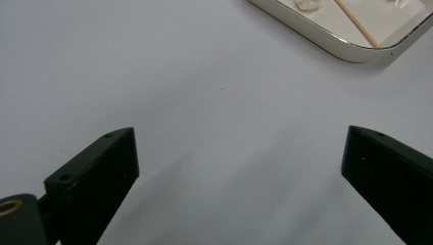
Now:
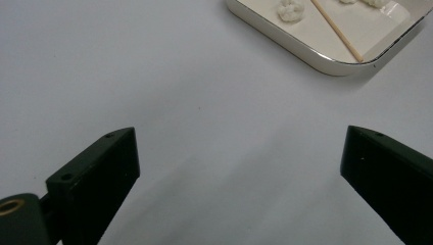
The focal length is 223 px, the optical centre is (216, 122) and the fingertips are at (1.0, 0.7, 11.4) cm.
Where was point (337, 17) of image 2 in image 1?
[353, 8]
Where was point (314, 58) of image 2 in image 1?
[331, 43]
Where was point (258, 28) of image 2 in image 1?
[277, 15]
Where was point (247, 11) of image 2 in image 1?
out of view
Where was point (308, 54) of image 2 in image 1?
[326, 38]
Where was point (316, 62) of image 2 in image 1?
[333, 47]
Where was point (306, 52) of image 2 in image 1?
[324, 36]
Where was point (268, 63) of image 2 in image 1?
[286, 49]
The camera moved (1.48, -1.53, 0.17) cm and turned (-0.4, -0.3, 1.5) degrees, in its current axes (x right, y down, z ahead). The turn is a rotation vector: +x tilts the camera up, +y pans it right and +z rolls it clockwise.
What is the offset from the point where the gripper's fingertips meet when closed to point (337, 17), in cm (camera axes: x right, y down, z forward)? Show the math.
Match in image 1: (353, 8)
Lens distortion: small
With the camera's turn undone = (353, 8) rotated by (0.4, 0.3, -1.5) degrees = (352, 2)
Parallax in x = 352 - 337 = 15 px
Pixels from centre = 352 - 216 = 136 px
Depth = (focal length * move right - pixels from centre * move ahead) / parallax = (223 * 1.48 - 136 * 0.17) / 15 = (330.04 - 23.12) / 15 = 306.92 / 15 = 20.5 cm
Right of the camera ~ 11.3 cm
Down from the camera ~ -9.9 cm
From the fingertips = (right, down, depth) - fingertips = (11.3, -9.9, 20.5) - (1.0, 0.7, 11.4) = (10.3, -10.6, 9.1) cm
Would the fingertips close on that exact spot? no
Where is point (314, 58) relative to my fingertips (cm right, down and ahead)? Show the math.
Match in image 1: (331, 43)
Lens distortion: small
With the camera's turn undone = (331, 43) rotated by (0.4, 0.3, -1.5) degrees = (331, 38)
Parallax in y = 38 - 58 = -20 px
Pixels from centre = 38 - 122 = -84 px
Depth = (focal length * move down - pixels from centre * move ahead) / parallax = (223 * (-1.53) - (-84) * 0.17) / (-20) = (-341.19 - (-14.28)) / (-20) = -326.91 / (-20) = 16.3 cm
Right of the camera = (x - centre x) * depth / focal length = (314 - 216) * 16.3 / 223 = 7.2 cm
Down from the camera = (y - centre y) * depth / focal length = (58 - 122) * 16.3 / 223 = -4.7 cm
From the fingertips = (right, down, depth) - fingertips = (7.2, -4.7, 16.3) - (1.0, 0.7, 11.4) = (6.2, -5.4, 4.9) cm
Would the fingertips close on that exact spot? no
